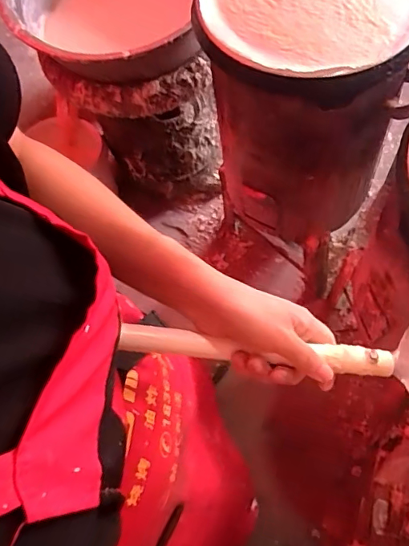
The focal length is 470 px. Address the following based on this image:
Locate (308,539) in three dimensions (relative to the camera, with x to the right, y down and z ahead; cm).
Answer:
(26.0, 66.1, 115.6)

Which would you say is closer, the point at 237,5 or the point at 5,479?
the point at 5,479

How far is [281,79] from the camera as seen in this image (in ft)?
2.369

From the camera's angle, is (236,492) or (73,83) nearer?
(236,492)

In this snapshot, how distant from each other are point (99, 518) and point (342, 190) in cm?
81.7

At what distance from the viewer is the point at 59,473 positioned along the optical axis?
0.258m

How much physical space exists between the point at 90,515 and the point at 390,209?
2.034 ft

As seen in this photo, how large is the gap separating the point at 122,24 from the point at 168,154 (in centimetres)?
35.4

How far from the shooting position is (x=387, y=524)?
0.701 metres

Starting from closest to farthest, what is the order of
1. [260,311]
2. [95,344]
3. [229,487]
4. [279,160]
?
1. [95,344]
2. [260,311]
3. [229,487]
4. [279,160]

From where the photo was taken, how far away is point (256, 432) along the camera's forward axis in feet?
4.427

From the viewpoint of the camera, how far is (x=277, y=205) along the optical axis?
101.1 cm

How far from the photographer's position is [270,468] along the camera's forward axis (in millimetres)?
1295

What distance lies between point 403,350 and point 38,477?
309 mm

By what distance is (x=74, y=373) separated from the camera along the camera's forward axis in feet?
0.892

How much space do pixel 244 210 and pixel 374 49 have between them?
1.610 ft

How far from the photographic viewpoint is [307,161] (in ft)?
2.860

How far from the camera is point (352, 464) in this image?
119.8 cm

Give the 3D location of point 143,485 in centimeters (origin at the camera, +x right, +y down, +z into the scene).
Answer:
(-5.0, 17.7, 40.4)

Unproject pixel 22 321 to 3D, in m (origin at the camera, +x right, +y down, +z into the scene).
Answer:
(-0.090, 0.024, 0.248)

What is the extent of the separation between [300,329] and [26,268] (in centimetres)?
21.0

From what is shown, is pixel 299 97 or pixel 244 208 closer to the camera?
pixel 299 97

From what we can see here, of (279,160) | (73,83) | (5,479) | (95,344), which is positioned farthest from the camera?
(73,83)
